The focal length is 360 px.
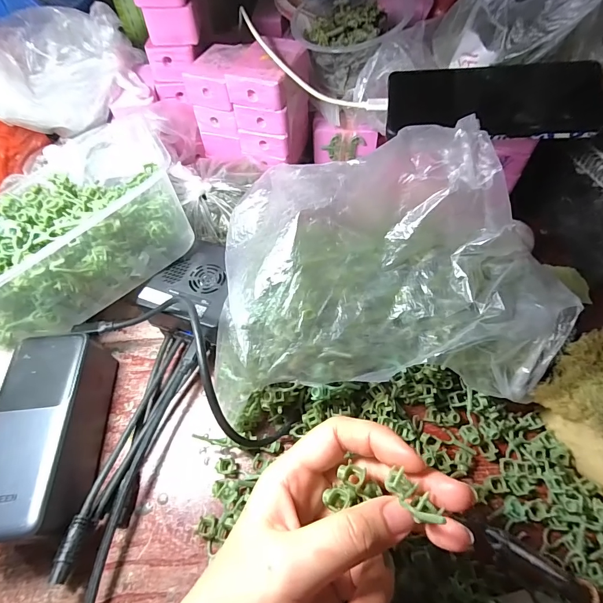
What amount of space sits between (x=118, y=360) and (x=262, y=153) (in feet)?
0.797

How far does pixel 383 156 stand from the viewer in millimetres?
234

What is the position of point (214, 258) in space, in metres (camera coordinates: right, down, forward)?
(-0.073, -0.036, 0.305)

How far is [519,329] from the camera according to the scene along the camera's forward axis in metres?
0.223

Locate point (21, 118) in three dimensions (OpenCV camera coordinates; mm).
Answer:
(-255, -166, 330)

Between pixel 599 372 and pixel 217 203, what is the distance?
33.9 cm

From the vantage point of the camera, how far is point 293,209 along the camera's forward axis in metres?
0.231

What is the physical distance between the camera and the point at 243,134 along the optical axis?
368 millimetres

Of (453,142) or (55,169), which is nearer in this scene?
(453,142)

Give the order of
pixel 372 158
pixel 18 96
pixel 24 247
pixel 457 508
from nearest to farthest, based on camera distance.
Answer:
pixel 457 508 → pixel 372 158 → pixel 24 247 → pixel 18 96

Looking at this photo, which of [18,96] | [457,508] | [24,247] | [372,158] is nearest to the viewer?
[457,508]

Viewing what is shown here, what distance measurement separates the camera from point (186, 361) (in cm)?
28.0

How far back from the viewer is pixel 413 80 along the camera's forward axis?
0.322m

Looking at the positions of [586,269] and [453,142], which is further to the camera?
[586,269]

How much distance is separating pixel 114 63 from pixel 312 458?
0.405 metres

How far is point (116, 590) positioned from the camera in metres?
0.225

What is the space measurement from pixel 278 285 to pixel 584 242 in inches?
11.42

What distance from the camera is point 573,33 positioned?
289 mm

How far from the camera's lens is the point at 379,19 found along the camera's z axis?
35.6cm

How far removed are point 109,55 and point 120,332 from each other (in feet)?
0.883

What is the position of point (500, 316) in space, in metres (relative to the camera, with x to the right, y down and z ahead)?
(0.126, 0.010, 0.230)

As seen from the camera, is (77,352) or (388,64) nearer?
(77,352)

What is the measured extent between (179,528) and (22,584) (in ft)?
0.325
